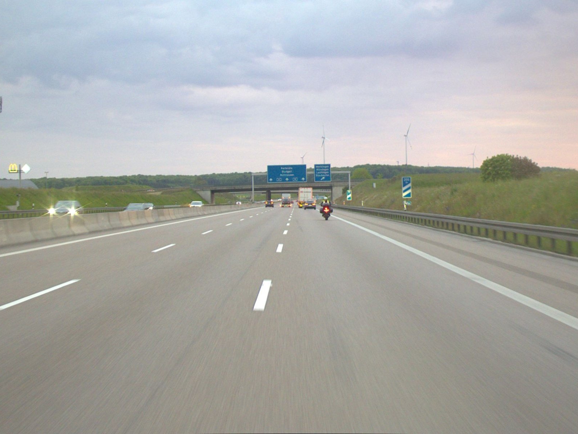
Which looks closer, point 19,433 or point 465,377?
point 19,433

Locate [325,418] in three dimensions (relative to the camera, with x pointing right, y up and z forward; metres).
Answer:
(0.25, -1.35, 8.37)

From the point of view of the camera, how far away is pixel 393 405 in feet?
29.2

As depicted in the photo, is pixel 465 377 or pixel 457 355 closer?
pixel 465 377

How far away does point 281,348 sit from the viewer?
12.2 metres

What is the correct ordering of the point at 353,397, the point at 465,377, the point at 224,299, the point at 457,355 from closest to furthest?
1. the point at 353,397
2. the point at 465,377
3. the point at 457,355
4. the point at 224,299

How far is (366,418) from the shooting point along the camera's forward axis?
8.38 m

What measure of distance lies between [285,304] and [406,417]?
28.1ft

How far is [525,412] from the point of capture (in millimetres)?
8647

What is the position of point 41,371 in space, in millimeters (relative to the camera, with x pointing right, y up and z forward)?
(-2098, -1305, 10523)

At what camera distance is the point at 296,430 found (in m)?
7.93

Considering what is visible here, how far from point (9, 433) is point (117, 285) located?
41.5 ft

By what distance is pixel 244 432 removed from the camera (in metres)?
7.89

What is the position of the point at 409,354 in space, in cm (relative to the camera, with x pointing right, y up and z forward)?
(115, -130, 1174)

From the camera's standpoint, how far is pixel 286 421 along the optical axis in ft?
26.9

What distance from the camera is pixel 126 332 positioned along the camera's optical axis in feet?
44.1

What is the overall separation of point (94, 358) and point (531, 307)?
7.26m

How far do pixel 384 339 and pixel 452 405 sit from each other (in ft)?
13.6

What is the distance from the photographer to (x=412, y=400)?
9.10m

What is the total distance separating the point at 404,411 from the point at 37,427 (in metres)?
2.52

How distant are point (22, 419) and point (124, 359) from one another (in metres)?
3.02

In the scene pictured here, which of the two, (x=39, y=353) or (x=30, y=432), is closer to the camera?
(x=30, y=432)

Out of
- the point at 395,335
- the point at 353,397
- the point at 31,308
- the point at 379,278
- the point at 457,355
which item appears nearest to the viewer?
the point at 353,397
